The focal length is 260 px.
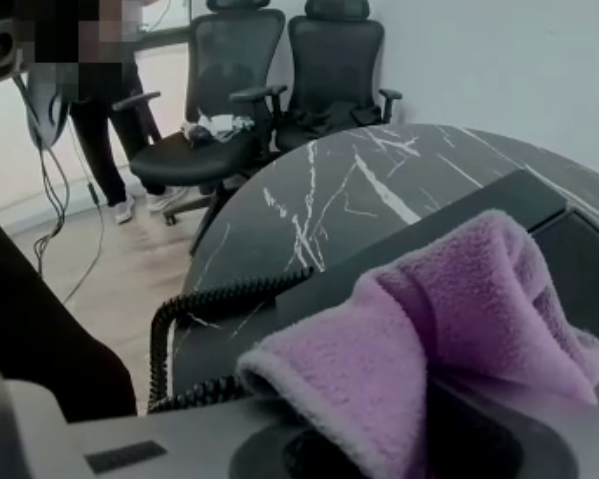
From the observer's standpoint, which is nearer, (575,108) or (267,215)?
(267,215)

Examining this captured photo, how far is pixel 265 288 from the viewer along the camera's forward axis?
0.195 m

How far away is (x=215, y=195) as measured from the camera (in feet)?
4.232

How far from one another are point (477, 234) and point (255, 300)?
0.158m

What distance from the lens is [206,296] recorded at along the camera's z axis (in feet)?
0.635

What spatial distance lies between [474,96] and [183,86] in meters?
1.470

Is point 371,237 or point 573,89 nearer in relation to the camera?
point 371,237

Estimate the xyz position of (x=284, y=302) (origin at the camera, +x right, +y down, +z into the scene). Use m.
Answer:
(-0.010, 0.038, 0.165)

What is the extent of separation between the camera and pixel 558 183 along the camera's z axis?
296mm

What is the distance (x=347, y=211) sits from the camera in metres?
0.273

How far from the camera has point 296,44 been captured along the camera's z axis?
1.225m

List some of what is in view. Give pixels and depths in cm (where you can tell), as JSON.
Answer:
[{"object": "phone", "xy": [584, 260], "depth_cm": 7.9}, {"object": "person", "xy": [86, 60]}, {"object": "cloth", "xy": [443, 319], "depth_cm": 8.5}]

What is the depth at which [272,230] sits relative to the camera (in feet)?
0.852

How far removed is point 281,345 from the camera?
79mm

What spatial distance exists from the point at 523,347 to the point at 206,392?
0.155 m

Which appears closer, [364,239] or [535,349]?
[535,349]

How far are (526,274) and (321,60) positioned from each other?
4.874 feet

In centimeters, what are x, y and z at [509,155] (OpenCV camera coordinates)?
(38.2, -16.8, 37.6)
